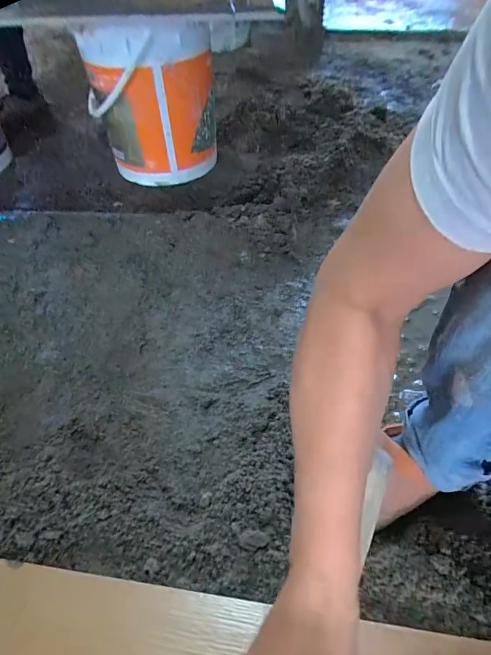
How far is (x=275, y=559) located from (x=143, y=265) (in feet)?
1.92

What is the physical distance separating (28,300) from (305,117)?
811 mm

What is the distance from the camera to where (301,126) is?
3.416ft

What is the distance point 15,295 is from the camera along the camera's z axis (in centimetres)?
77.6

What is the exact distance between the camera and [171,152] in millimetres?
922

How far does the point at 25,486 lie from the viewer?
1.574ft

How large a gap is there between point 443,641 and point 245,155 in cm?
104.1

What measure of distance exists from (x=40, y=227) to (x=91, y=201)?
12.9 centimetres

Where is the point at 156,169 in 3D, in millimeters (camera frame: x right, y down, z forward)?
(-215, -381, 947)

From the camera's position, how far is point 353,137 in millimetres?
941

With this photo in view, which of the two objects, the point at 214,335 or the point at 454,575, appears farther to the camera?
the point at 214,335

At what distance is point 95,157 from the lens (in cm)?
102.4

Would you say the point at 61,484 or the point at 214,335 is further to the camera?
the point at 214,335

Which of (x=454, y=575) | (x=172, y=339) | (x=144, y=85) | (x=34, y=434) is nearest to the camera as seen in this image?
(x=454, y=575)

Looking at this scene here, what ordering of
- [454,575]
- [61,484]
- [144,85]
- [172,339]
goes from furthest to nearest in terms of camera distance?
[144,85] → [172,339] → [61,484] → [454,575]

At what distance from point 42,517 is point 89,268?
0.49m

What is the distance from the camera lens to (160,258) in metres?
0.81

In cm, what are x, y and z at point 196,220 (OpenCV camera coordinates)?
(-10.1, -22.2, 81.7)

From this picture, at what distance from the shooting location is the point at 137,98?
0.82 meters

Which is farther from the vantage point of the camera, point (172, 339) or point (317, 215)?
point (317, 215)

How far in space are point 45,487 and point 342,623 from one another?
37.9 cm

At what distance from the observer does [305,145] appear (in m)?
1.04

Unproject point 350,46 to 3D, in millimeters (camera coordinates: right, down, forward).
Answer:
(417, -1116, 1563)
